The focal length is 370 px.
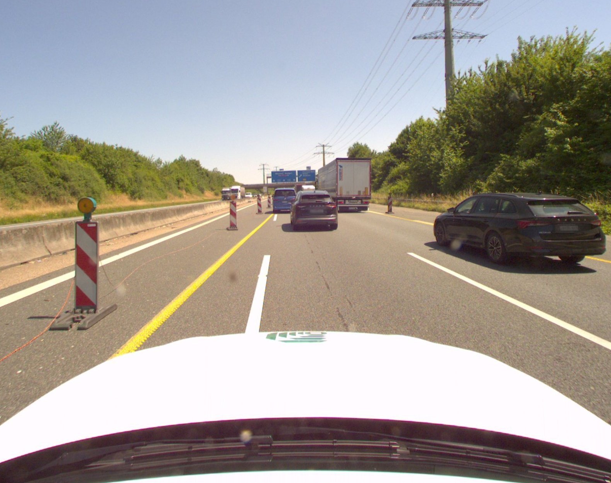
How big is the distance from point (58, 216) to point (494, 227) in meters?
41.4

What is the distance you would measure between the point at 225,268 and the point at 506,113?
1176 inches

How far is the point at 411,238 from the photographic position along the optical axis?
40.0 feet

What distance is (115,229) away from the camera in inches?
532

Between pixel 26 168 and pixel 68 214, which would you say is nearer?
pixel 68 214

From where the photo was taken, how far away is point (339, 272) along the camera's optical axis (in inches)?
283

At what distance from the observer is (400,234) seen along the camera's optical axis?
13.7 m

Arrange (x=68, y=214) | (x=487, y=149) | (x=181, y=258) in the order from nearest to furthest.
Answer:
(x=181, y=258)
(x=487, y=149)
(x=68, y=214)

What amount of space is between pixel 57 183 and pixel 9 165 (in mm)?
5213

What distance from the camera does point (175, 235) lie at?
45.1ft

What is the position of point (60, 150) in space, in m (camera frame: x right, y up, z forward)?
(-41.27, 15.03, 59.98)

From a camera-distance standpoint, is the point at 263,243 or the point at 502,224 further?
the point at 263,243

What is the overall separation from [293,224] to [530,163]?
51.2 ft

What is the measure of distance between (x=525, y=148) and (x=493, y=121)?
18.6ft

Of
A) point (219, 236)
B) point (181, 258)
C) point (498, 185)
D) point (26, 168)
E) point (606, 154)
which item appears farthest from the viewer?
point (26, 168)

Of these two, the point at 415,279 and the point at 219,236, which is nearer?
the point at 415,279

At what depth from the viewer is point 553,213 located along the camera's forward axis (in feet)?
22.0

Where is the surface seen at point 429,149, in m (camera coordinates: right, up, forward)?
(12.87, 9.50, 38.37)

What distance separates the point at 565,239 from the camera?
665 cm

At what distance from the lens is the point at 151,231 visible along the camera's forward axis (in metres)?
15.9

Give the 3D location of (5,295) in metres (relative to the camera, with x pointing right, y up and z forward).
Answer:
(-4.58, -0.80, 5.71)

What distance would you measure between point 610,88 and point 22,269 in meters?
26.2

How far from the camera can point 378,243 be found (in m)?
11.2
